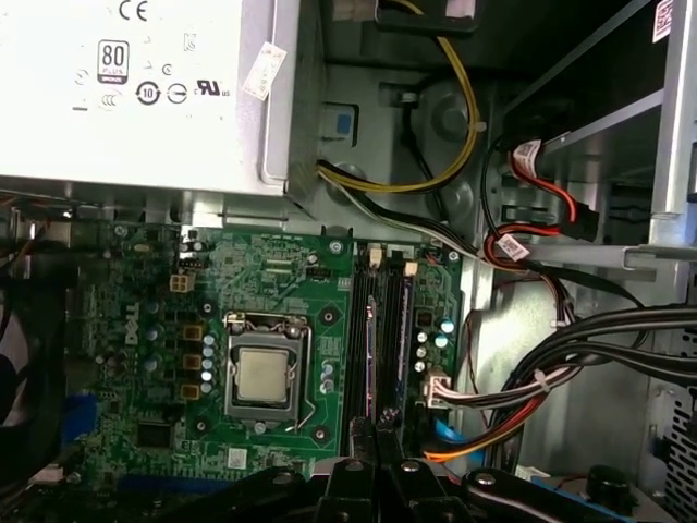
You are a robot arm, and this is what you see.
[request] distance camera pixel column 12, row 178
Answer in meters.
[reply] 0.129
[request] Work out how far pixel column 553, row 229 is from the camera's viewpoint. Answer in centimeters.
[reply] 20.6
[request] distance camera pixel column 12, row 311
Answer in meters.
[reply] 0.200
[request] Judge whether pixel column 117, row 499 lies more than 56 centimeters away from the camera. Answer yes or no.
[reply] no
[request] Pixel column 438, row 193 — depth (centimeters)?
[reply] 27.3
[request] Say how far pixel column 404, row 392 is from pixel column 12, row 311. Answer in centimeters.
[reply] 20.9
